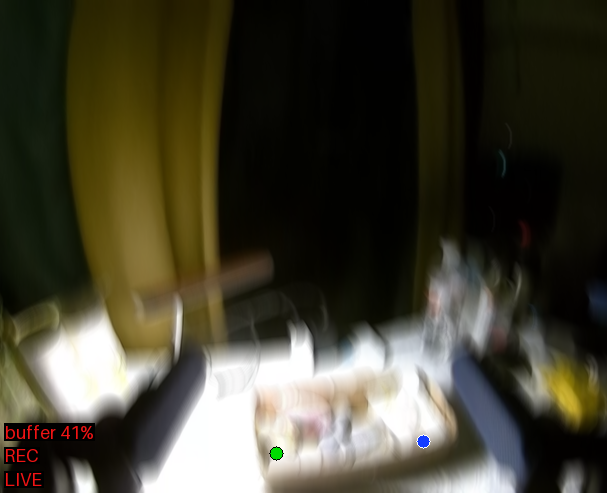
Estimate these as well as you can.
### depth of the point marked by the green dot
0.318 meters, roughly.

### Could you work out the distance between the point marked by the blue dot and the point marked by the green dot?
Roughly 0.190 meters.

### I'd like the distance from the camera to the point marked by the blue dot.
Depth: 0.326 meters.

